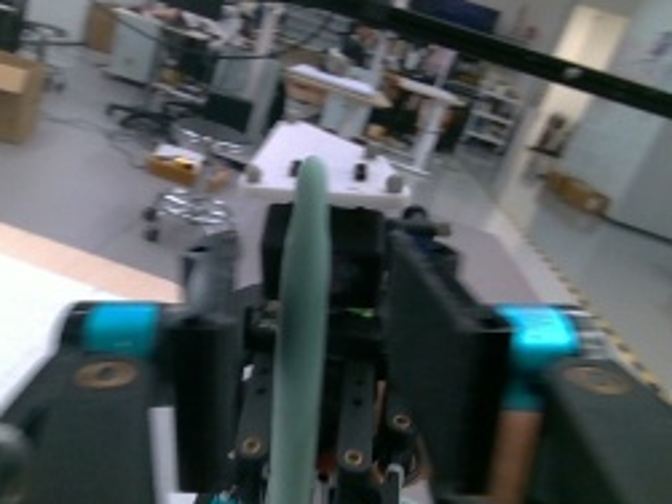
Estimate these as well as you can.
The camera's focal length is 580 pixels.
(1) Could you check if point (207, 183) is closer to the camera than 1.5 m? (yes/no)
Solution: No
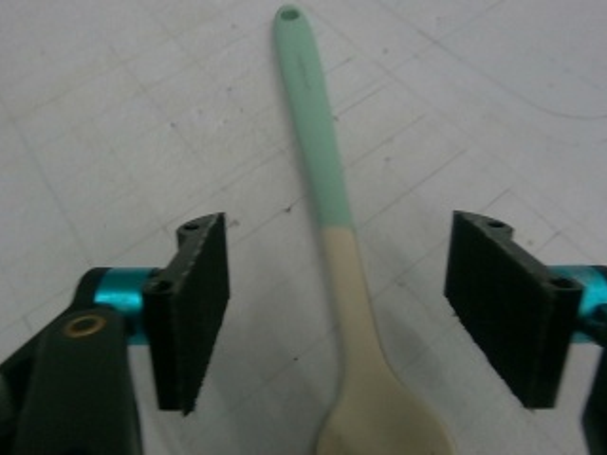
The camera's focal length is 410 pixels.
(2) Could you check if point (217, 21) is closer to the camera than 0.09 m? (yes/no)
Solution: No
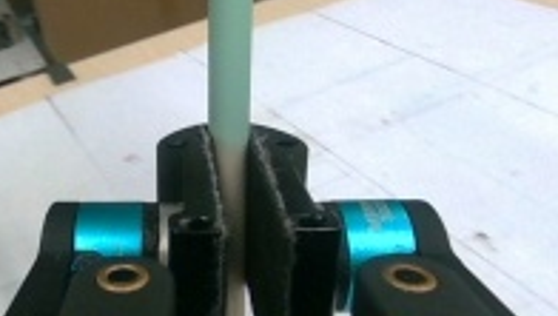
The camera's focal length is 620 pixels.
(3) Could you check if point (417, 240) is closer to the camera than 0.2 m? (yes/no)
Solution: Yes
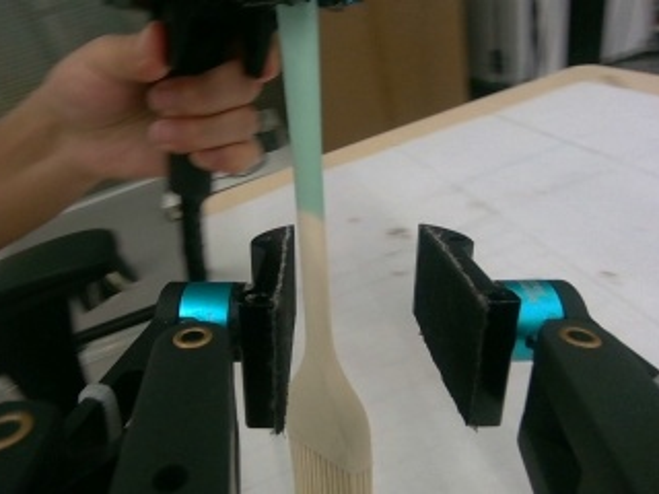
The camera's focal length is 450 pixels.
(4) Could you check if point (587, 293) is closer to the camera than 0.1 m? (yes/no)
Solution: No
